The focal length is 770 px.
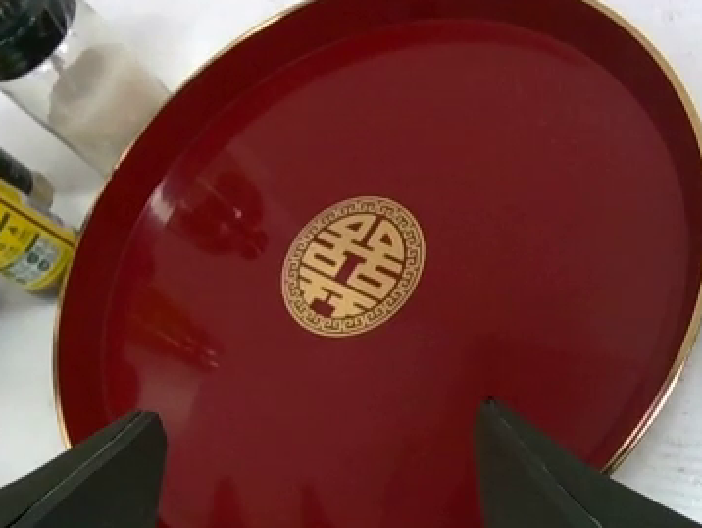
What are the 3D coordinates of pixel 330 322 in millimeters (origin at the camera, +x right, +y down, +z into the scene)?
(-9, 26, 340)

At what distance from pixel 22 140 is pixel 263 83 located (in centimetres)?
19.0

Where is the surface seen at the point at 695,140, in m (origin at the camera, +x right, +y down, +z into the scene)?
(0.125, -0.045, 0.285)

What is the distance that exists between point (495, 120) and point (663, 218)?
0.091 m

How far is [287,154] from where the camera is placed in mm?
400

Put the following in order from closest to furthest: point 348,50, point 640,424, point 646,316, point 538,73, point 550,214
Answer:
1. point 640,424
2. point 646,316
3. point 550,214
4. point 538,73
5. point 348,50

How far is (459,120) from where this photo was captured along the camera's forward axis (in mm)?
362

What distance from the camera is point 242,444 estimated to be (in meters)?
0.330

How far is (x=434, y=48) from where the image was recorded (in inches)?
15.36

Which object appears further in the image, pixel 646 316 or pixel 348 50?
pixel 348 50

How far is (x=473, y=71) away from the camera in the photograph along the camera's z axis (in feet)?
1.223

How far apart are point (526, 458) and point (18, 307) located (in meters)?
0.394

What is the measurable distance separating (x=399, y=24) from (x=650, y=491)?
10.21 inches

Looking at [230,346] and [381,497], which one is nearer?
[381,497]

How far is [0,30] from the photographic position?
0.366 metres

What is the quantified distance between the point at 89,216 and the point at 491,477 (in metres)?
0.324

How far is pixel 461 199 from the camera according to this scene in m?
0.342

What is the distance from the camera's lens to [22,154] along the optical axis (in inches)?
19.96

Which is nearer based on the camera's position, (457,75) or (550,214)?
(550,214)

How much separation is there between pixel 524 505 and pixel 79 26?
1.161 ft

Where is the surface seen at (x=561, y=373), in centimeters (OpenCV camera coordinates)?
(7.8, 4.1, 28.5)

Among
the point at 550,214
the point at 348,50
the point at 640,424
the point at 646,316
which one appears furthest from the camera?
the point at 348,50

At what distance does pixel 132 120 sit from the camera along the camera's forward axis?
42.3cm
